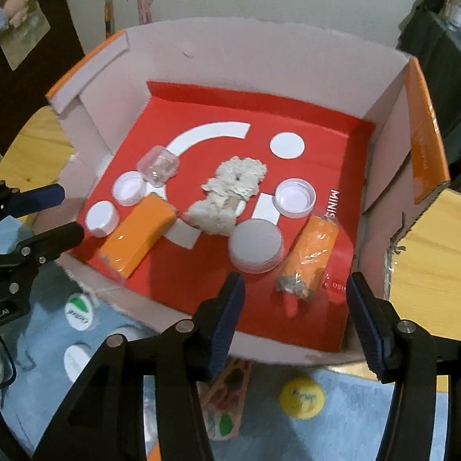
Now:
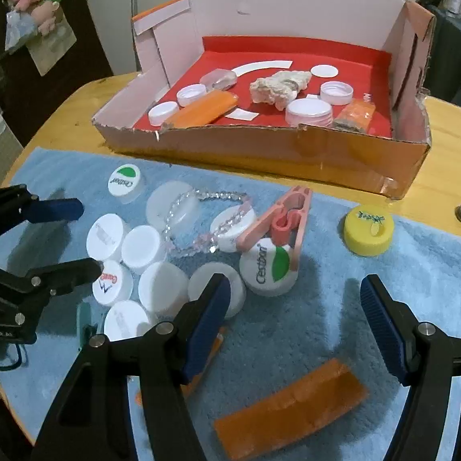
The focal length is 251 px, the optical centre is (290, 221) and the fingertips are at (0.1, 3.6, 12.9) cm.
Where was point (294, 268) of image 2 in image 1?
[237, 431]
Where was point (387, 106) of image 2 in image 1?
[358, 207]
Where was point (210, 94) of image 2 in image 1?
[146, 202]
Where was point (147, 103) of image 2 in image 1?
[86, 184]
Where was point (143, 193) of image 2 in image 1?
[94, 328]
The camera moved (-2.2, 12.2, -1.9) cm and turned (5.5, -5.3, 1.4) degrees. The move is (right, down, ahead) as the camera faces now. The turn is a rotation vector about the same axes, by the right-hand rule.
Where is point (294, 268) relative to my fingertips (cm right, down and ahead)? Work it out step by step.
Match in image 1: (237, 431)
Lens distortion: too large to triangulate
Depth ≈ 12.7 cm
Right of the camera = (x − centre x) × depth / focal length = (294 − 290) × 12.7 / 251 = 0.2 cm
Down from the camera = (y − centre y) × depth / focal length = (268 − 221) × 12.7 / 251 = 2.4 cm
From the fingertips = (right, down, depth) − fingertips = (0.2, 2.4, 12.7) − (0.1, 3.6, 12.9) = (0.1, -1.2, -0.2) cm
Between the fingers? maybe
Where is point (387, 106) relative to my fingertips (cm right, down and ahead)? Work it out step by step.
Match in image 1: (358, 207)
Lens distortion: too large to triangulate
Depth ≈ 20.8 cm
Right of the camera ≈ 9.3 cm
Down from the camera ≈ -11.0 cm
From the fingertips = (right, down, depth) − fingertips = (9.3, -11.0, 20.8) − (0.1, 3.6, 12.9) = (9.2, -14.6, 7.9) cm
Between the fingers? no
